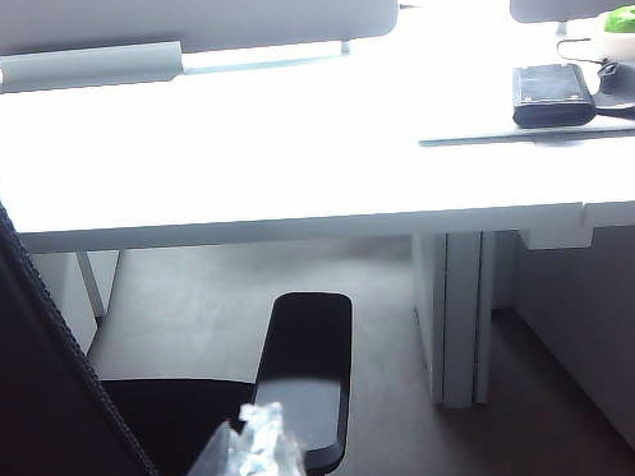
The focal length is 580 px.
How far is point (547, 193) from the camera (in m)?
0.533
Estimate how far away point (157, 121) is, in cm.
85.5
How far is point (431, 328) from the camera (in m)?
1.265
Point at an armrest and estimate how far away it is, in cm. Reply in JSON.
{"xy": [303, 374], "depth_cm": 52.2}
